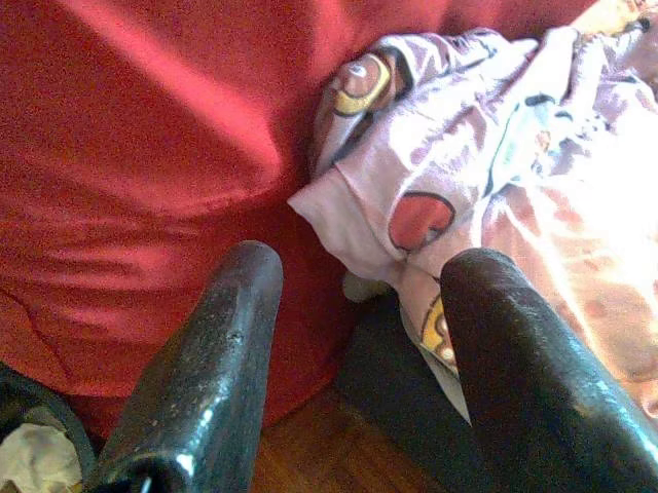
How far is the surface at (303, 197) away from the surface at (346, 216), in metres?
~0.038 metres

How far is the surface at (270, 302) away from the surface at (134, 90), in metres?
~0.152 metres

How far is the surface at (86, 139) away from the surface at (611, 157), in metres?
~0.451 metres

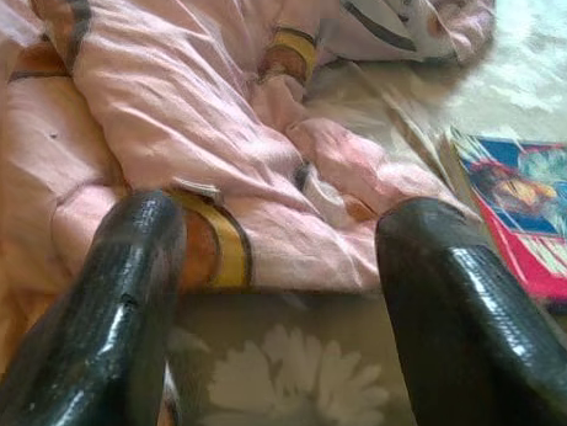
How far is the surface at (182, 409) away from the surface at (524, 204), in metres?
~0.275 metres

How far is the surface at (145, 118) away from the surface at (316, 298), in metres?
~0.133 metres

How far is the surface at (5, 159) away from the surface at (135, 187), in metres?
~0.069 metres

